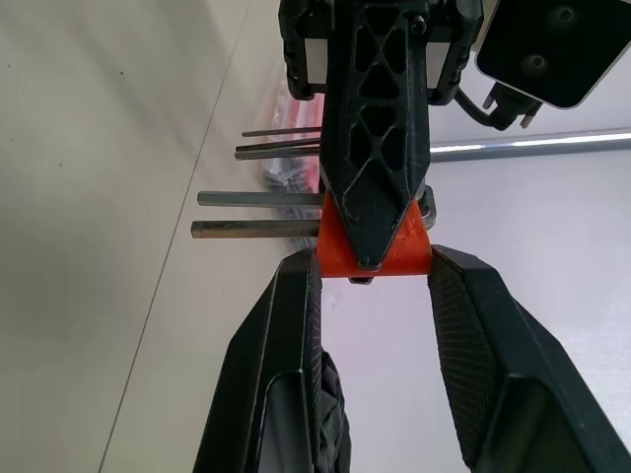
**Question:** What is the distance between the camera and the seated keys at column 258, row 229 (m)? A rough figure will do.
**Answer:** Roughly 0.11 m.

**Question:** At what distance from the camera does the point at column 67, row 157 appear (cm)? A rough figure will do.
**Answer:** Roughly 23 cm.

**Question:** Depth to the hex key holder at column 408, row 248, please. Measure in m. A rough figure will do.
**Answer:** Roughly 0.09 m.

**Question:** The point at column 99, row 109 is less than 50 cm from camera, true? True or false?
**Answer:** True.

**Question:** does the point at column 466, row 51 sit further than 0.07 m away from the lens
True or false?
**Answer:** True.

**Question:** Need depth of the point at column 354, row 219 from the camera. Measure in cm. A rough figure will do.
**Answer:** Roughly 9 cm.

